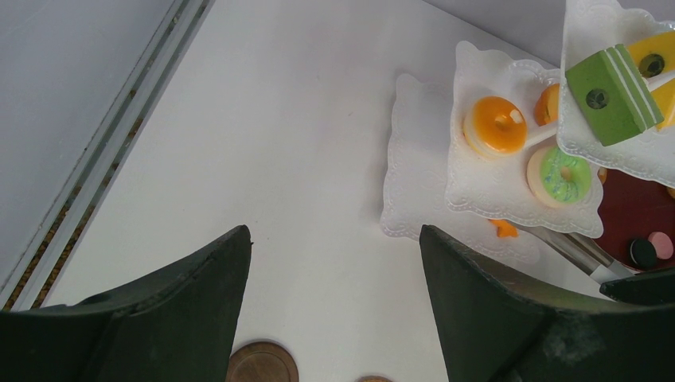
> If the orange doughnut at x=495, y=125 were shoved straight toward the pink cookie, which way would it slide in the camera's view, left or right?
A: left B: right
B
> If the pink cookie were slid straight toward the orange doughnut, would it move right or left across the image?
A: left B: right
A
> Would it be a mistake to say the pink cookie is farther from the camera than the orange doughnut?
A: no B: yes
A
